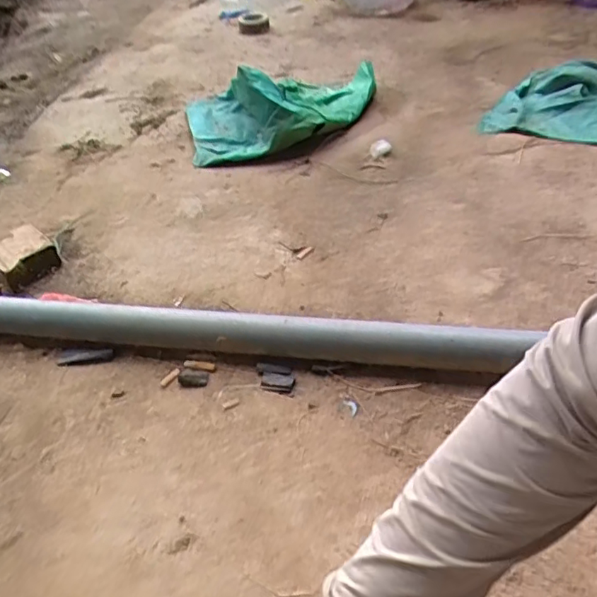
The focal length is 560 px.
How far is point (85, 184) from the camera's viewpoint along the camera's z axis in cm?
133.7

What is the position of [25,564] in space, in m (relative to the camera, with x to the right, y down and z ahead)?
(-0.321, 0.313, 0.658)

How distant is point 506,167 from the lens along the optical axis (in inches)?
48.04

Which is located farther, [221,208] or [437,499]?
[221,208]

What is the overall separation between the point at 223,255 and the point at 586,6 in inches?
59.05

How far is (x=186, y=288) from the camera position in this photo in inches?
40.29

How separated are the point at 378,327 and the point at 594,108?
2.966ft

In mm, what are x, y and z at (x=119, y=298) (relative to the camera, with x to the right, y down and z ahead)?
(-325, 1, 1015)

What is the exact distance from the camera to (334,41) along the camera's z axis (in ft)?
6.52

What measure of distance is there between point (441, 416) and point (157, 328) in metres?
0.45

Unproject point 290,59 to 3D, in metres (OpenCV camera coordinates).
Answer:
(-0.028, -0.829, 1.945)

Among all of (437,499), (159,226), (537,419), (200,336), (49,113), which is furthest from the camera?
(49,113)

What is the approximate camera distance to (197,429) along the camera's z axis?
0.79 metres

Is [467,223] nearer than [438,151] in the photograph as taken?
Yes

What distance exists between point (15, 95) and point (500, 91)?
1.52 meters

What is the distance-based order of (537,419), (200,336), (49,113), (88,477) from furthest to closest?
(49,113)
(200,336)
(88,477)
(537,419)

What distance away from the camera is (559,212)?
1079mm

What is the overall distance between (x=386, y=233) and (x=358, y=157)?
12.04 inches

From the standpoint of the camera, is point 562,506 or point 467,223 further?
point 467,223

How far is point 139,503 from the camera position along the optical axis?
2.330ft

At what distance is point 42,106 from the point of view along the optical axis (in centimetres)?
174.6

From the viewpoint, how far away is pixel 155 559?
2.138ft

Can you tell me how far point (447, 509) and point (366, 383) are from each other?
1.596 ft
